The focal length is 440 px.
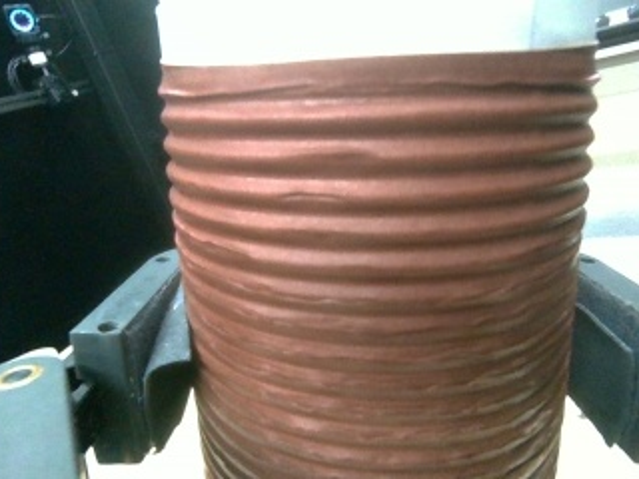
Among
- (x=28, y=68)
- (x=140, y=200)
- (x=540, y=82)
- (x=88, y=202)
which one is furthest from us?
(x=140, y=200)

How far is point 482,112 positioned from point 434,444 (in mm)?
46

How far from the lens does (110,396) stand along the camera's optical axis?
0.221ft

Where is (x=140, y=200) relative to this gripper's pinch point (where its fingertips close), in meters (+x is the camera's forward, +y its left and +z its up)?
(1.475, 0.658, 0.148)

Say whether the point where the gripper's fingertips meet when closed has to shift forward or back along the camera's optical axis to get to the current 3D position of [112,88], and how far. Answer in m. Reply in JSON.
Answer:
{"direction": "forward", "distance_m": 1.335}

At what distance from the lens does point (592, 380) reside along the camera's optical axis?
0.08 metres

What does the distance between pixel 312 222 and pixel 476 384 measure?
3.3 centimetres

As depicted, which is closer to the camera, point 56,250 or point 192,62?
point 192,62

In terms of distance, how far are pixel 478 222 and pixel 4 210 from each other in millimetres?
1490

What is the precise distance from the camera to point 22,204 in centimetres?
127.1

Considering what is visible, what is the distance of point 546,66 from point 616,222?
2.04 meters

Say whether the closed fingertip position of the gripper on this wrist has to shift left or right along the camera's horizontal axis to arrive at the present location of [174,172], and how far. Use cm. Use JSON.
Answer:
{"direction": "left", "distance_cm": 3.3}

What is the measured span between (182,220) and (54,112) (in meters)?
1.56

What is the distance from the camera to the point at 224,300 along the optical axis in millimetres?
62

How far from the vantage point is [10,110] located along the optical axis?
49.03 inches

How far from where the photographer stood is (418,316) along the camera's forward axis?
0.06 meters

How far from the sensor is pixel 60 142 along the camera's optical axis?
53.54 inches

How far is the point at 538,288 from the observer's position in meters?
0.06

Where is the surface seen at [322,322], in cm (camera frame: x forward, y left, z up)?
(5.7, 0.0, -1.1)

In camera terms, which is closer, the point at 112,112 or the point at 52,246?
the point at 52,246

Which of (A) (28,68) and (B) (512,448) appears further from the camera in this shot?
(A) (28,68)

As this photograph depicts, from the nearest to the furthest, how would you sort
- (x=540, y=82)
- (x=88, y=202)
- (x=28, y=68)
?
(x=540, y=82)
(x=28, y=68)
(x=88, y=202)

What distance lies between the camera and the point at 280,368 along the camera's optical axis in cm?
6.1

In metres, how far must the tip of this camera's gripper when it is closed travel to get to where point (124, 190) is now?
1.60

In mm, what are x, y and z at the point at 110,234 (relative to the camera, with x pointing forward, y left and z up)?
(1488, 708, 17)

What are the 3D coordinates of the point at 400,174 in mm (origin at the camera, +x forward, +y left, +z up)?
(51, -10, 8)
